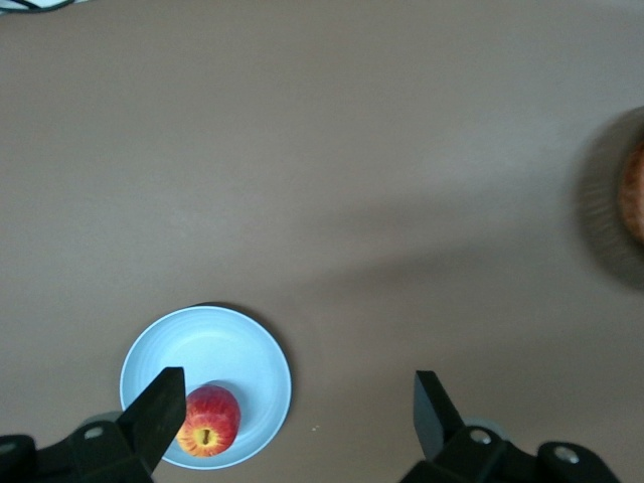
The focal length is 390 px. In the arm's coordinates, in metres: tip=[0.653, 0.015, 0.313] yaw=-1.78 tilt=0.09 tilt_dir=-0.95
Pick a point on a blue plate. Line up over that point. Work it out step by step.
Blue plate: pixel (216, 347)
Going straight down, the gripper lands at: (301, 290)
Gap right in the image ≈ -0.105 m
Gap up in the image ≈ -0.067 m
Image right, in the arm's axes = (cos(yaw), sin(yaw)) = (cos(-1.78), sin(-1.78)) = (-0.208, -0.978)
Image up, in the arm's axes = (-sin(yaw), cos(yaw)) = (0.978, -0.208)
Move = gap right × image right + gap up × image up = -0.105 × (-0.208, -0.978) + (-0.067) × (0.978, -0.208) = (-0.044, 0.117) m
Goal = tip + move = (0.653, 0.015) + (-0.044, 0.117) = (0.609, 0.132) m
Distance to move = √((-0.044)² + 0.117²) = 0.125 m
Lined up before the move (within 0.02 m)? 0.125 ≥ 0.02, so no
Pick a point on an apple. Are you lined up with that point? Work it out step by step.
Apple: pixel (209, 421)
Going straight down, the gripper lands at: (301, 290)
Gap right in the image ≈ -0.104 m
Gap up in the image ≈ -0.133 m
Image right, in the arm's axes = (cos(yaw), sin(yaw)) = (cos(-1.78), sin(-1.78)) = (-0.208, -0.978)
Image up, in the arm's axes = (-sin(yaw), cos(yaw)) = (0.978, -0.208)
Move = gap right × image right + gap up × image up = -0.104 × (-0.208, -0.978) + (-0.133) × (0.978, -0.208) = (-0.108, 0.129) m
Goal = tip + move = (0.653, 0.015) + (-0.108, 0.129) = (0.545, 0.144) m
Distance to move = √((-0.108)² + 0.129²) = 0.168 m
Lined up (within 0.02 m)? 0.168 ≥ 0.02, so no
